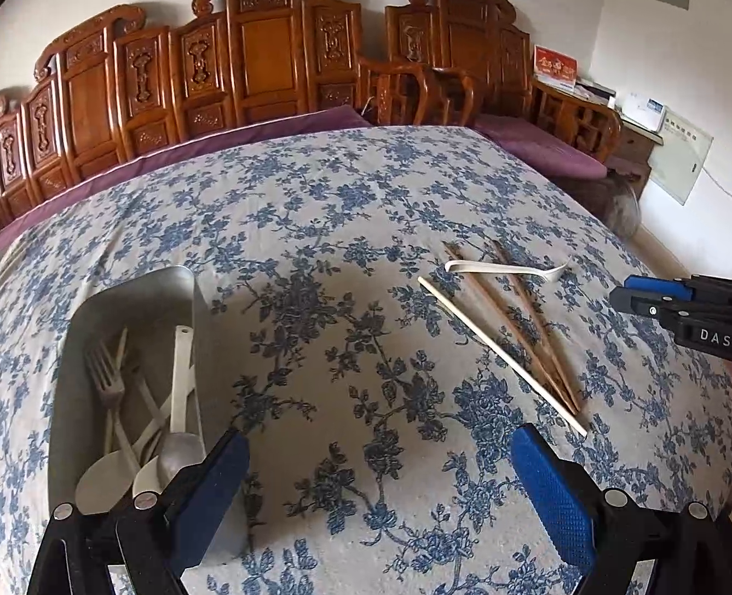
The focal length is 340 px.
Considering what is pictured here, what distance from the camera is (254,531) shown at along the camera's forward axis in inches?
6.07

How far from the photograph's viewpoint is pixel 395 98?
852mm

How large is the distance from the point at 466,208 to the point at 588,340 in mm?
222

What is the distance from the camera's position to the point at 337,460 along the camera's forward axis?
0.623 ft

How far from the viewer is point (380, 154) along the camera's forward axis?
52.5cm

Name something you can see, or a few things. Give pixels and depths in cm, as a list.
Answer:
- metal tray (125,292): 23.0 cm
- metal spoon (179,451): 16.5 cm
- white plastic fork (508,270): 30.7 cm
- metal fork (105,380): 20.7 cm

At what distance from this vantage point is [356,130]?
2.029 feet

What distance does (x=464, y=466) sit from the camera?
0.187 m

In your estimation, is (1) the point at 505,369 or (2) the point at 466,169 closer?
(1) the point at 505,369

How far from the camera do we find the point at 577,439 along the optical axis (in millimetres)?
194

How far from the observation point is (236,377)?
22.9 cm

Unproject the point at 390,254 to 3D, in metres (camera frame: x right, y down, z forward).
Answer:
(0.024, -0.043, 0.332)

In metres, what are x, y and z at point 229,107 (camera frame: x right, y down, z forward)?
(-0.493, -0.702, 1.010)

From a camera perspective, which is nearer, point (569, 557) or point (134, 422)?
point (569, 557)

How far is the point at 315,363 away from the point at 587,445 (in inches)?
8.42

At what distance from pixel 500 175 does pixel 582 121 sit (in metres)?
0.987

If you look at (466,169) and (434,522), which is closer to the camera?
(434,522)

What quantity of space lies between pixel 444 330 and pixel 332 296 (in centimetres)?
9.9
